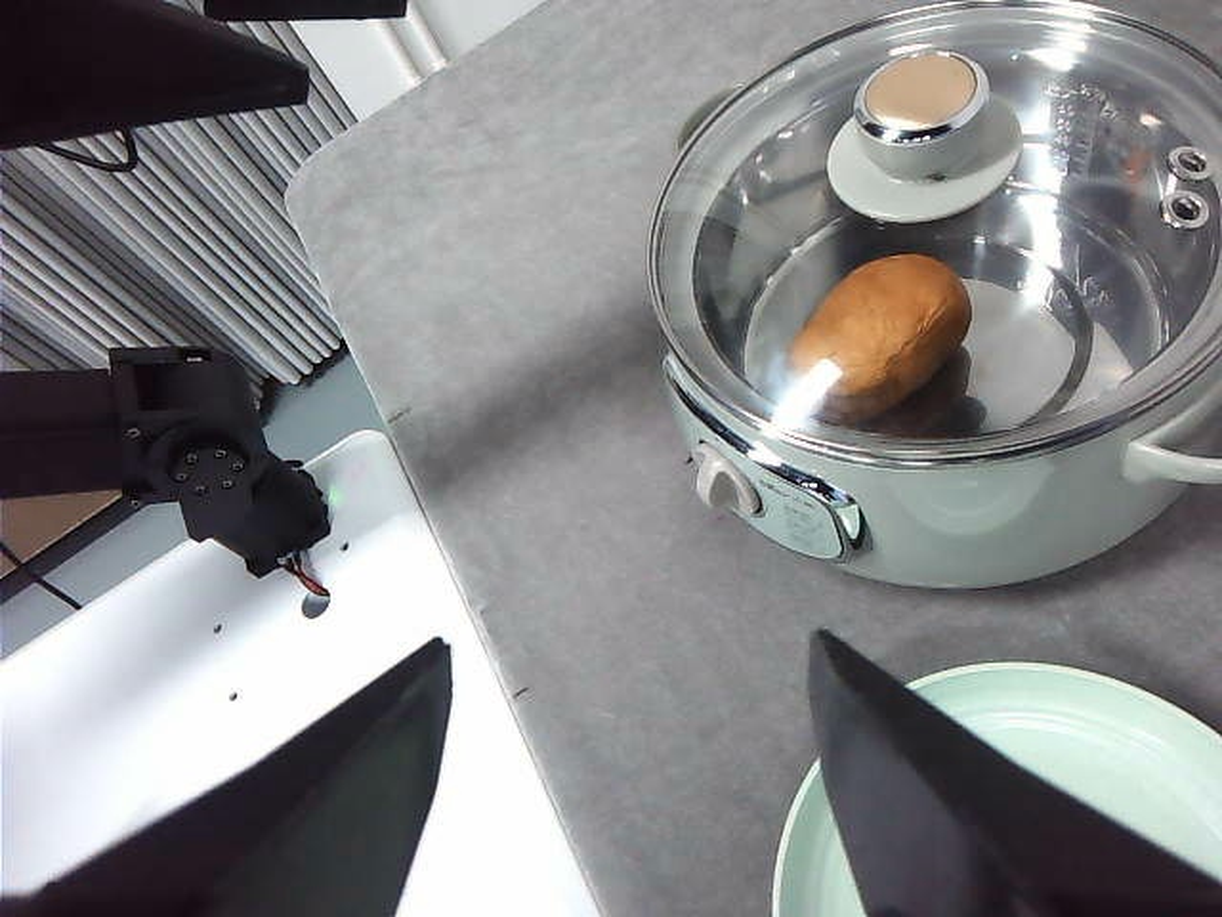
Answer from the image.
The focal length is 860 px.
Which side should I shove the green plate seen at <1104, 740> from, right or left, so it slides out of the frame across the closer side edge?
left
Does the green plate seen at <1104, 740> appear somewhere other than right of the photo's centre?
no
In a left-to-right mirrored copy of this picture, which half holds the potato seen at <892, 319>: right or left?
left
